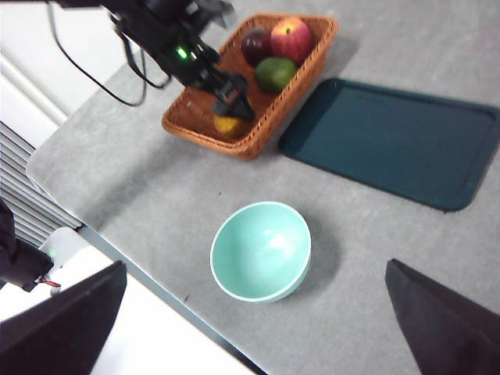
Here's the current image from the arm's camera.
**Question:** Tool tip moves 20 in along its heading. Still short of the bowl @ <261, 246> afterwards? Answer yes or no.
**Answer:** No.

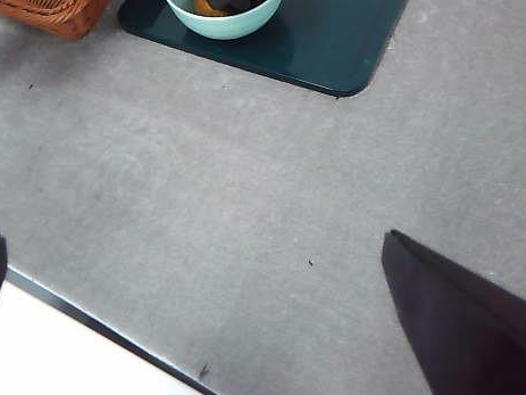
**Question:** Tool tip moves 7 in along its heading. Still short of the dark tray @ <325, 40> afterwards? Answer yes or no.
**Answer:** Yes.

